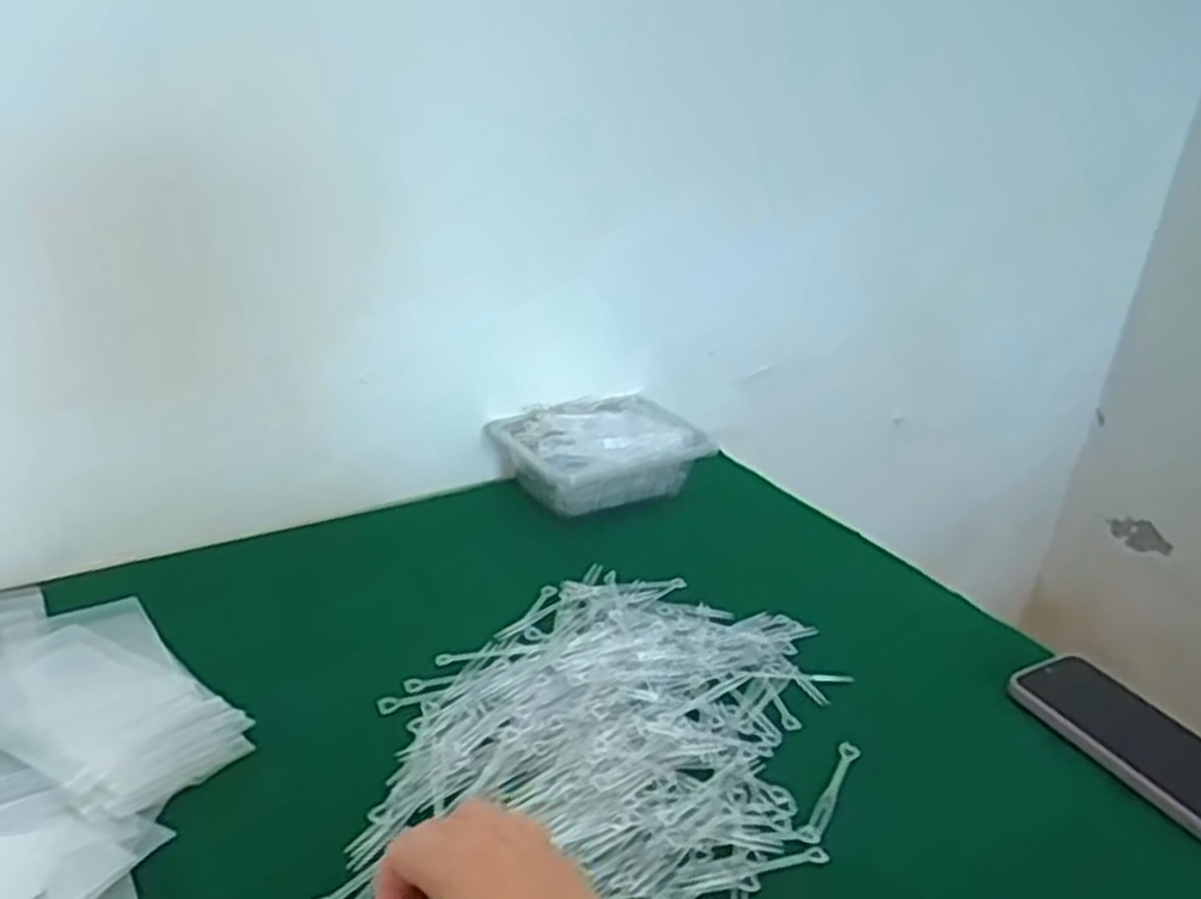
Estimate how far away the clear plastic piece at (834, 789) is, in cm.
56.0
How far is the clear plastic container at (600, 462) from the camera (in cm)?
85.7
